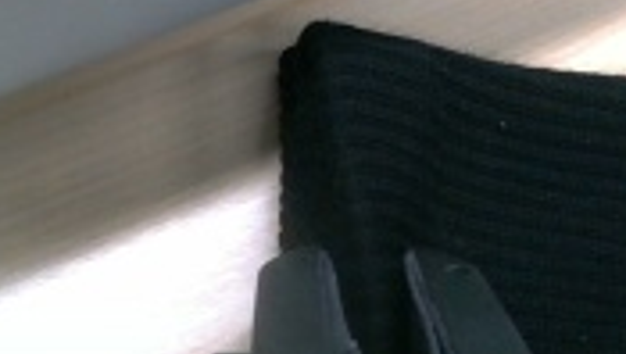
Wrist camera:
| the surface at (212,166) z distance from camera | 12.3 centimetres |
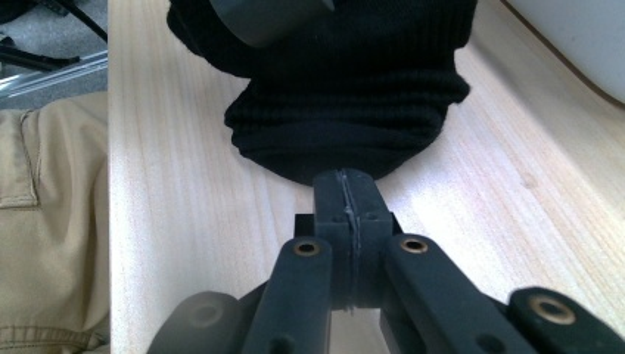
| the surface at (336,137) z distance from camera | 9.8 centimetres |
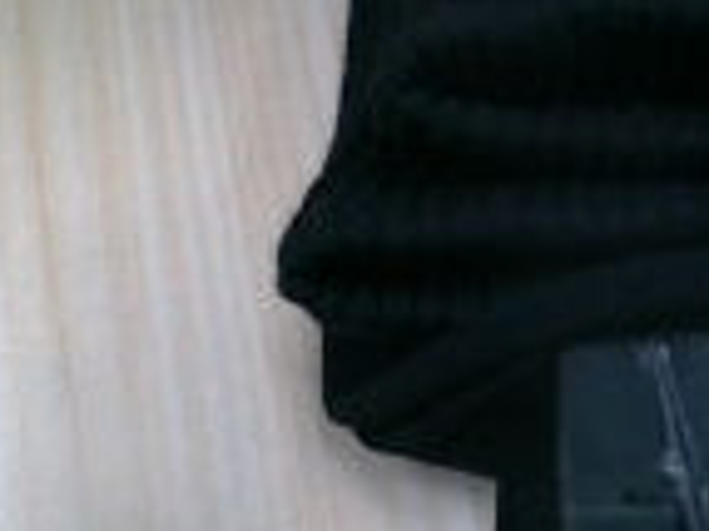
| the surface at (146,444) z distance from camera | 13.1 centimetres |
